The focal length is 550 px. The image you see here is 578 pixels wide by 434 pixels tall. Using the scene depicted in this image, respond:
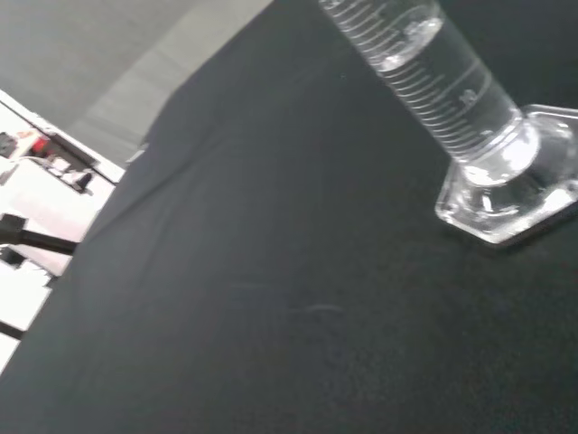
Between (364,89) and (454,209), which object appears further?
(364,89)

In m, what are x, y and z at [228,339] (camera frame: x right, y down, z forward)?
(-0.032, 0.062, 0.281)

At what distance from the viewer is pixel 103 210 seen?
0.716 m

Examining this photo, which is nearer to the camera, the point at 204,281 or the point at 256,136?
the point at 204,281

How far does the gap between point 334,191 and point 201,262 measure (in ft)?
0.390

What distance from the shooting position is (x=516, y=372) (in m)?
0.156

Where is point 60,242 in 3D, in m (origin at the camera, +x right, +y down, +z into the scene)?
(-0.301, 0.032, 0.723)

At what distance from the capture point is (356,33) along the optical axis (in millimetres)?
167

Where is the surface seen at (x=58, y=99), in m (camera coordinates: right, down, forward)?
(-0.909, -0.465, 2.173)

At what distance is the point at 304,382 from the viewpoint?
0.218 metres

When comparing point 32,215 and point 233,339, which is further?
point 32,215

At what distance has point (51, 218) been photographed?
2.418 metres

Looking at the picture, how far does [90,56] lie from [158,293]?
184.5 centimetres

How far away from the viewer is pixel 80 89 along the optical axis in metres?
2.124

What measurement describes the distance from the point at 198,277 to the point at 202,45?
1704mm

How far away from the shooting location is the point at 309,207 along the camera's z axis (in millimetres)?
307

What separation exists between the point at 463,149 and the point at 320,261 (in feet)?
0.323

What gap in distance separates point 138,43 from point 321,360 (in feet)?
6.329

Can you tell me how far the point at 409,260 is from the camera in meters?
0.218

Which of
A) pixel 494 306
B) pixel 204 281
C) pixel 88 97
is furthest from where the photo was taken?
pixel 88 97

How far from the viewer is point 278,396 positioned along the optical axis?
0.225 metres

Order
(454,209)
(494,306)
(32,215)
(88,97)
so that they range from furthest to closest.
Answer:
1. (32,215)
2. (88,97)
3. (454,209)
4. (494,306)

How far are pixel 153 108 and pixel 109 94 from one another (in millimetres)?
170
